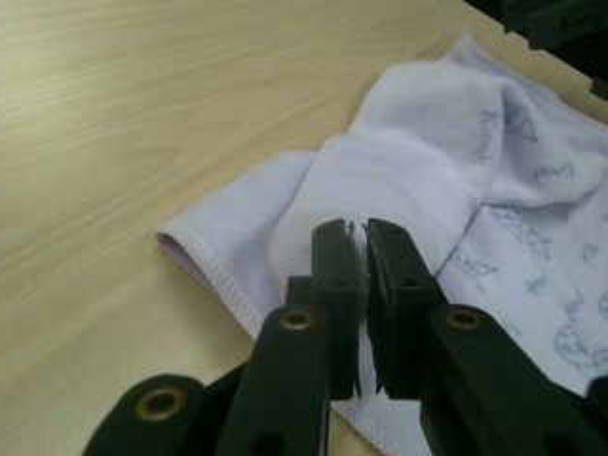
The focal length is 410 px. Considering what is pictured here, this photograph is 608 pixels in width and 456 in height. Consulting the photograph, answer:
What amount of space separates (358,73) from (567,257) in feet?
0.630

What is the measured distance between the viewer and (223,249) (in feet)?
0.514

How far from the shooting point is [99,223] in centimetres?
17.9

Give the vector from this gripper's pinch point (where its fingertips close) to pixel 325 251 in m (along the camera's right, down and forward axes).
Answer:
(-0.008, -0.002, -0.020)

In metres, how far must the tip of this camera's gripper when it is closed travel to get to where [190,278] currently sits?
0.087

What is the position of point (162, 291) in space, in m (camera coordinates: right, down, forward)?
(-0.057, 0.026, 0.167)

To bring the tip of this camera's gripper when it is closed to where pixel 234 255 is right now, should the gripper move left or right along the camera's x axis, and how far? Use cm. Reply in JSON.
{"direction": "left", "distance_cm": 4.0}

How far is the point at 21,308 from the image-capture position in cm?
15.0

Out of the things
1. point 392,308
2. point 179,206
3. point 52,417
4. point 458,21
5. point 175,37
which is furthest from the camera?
point 458,21

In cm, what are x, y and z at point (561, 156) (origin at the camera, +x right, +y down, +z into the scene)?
(15.5, -4.3, 24.2)

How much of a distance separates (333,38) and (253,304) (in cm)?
25.9

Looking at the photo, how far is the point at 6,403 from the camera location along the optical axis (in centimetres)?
13.2

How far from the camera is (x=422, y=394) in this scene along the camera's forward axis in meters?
0.076

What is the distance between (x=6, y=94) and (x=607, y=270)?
339 mm

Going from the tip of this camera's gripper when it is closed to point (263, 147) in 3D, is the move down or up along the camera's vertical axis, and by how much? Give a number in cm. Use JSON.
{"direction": "up", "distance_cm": 5.3}

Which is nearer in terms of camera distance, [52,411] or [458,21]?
[52,411]

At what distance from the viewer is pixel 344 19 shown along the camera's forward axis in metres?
0.362

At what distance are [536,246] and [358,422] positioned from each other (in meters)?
0.147

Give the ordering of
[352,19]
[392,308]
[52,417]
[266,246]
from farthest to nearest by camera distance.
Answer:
[352,19]
[266,246]
[52,417]
[392,308]

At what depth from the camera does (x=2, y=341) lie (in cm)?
14.2

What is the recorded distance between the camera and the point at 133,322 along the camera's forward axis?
0.157 metres

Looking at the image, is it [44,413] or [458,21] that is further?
[458,21]

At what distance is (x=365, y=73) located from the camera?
0.315 metres

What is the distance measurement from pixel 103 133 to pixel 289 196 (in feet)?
0.337

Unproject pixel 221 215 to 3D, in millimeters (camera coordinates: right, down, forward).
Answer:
(-34, -5, 172)

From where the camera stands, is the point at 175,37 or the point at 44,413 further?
the point at 175,37
